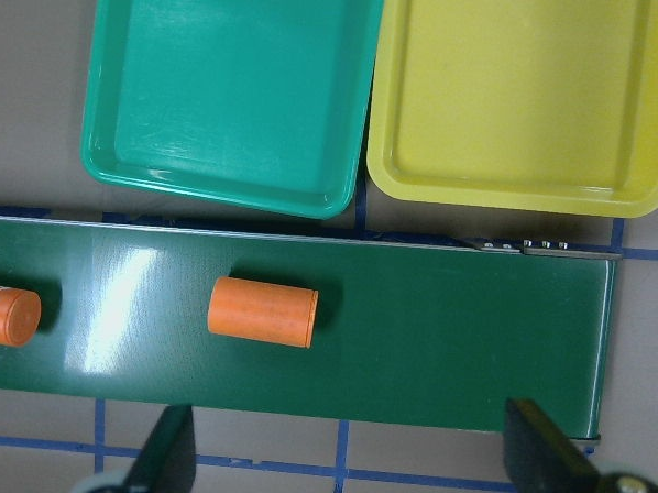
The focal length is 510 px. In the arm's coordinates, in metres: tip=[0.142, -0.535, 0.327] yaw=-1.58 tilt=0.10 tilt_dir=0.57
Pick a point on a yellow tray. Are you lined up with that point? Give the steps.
Yellow tray: at (515, 97)
Where the gripper would land: (341, 290)
Error right in the image: about 0.160 m
Error up in the image: about 0.164 m
Image right, in the arm's axes = (cos(yaw), sin(yaw)) = (cos(-1.58), sin(-1.58)) = (-0.009, -1.000)
Image up, in the arm's axes = (-sin(yaw), cos(yaw)) = (1.000, -0.009)
Move = error right * image right + error up * image up = 0.160 * (-0.009, -1.000) + 0.164 * (1.000, -0.009) = (0.163, -0.161) m
Goal = tip + move = (0.142, -0.535) + (0.163, -0.161) = (0.305, -0.696) m
Length of the move = sqrt(0.163^2 + (-0.161)^2) = 0.229 m
Lined up (within 0.02 m)? 0.229 >= 0.02, so no
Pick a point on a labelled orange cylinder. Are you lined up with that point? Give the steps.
Labelled orange cylinder: at (248, 308)
Where the gripper would land: (341, 290)
Error right in the image: about -0.074 m
Error up in the image: about -0.010 m
Image right, in the arm's axes = (cos(yaw), sin(yaw)) = (cos(-1.58), sin(-1.58)) = (-0.009, -1.000)
Image up, in the arm's axes = (-sin(yaw), cos(yaw)) = (1.000, -0.009)
Move = error right * image right + error up * image up = -0.074 * (-0.009, -1.000) + (-0.010) * (1.000, -0.009) = (-0.009, 0.074) m
Goal = tip + move = (0.142, -0.535) + (-0.009, 0.074) = (0.133, -0.461) m
Length of the move = sqrt((-0.009)^2 + 0.074^2) = 0.075 m
Lined up (within 0.02 m)? 0.075 >= 0.02, so no
